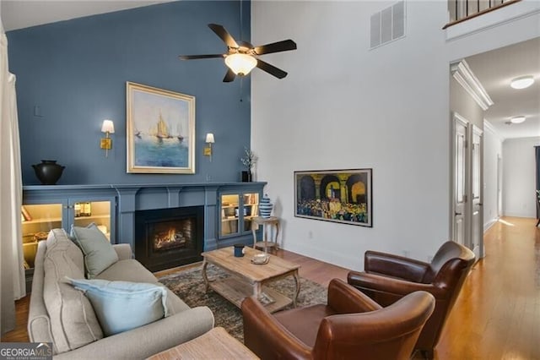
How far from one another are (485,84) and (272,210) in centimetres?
383

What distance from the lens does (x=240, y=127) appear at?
5477 mm

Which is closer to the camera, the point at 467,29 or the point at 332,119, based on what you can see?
the point at 467,29

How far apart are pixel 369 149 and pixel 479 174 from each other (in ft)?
7.25

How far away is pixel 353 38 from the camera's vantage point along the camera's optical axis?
3887 millimetres

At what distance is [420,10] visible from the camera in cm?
320

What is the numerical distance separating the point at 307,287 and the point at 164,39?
448 cm

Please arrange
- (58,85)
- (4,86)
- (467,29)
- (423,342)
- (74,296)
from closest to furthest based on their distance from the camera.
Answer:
(74,296) < (423,342) < (4,86) < (467,29) < (58,85)

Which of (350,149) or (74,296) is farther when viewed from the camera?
(350,149)

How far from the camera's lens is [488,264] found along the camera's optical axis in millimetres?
4102

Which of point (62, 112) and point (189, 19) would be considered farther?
point (189, 19)

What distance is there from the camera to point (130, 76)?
4070 millimetres

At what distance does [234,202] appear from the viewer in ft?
16.4

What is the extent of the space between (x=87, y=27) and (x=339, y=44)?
144 inches

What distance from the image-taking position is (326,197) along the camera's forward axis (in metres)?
4.24

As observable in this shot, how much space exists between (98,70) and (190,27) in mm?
1830

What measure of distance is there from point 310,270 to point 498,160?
310 inches

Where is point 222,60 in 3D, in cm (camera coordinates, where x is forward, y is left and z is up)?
(516, 93, 234)

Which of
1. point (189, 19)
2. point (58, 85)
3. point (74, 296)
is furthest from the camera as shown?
point (189, 19)

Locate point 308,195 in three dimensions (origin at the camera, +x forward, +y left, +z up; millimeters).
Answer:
(4508, -658, -267)

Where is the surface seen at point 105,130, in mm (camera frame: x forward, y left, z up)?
(3742, 2346, 702)

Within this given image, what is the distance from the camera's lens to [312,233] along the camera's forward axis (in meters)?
4.47

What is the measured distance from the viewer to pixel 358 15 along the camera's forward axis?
3.83 m
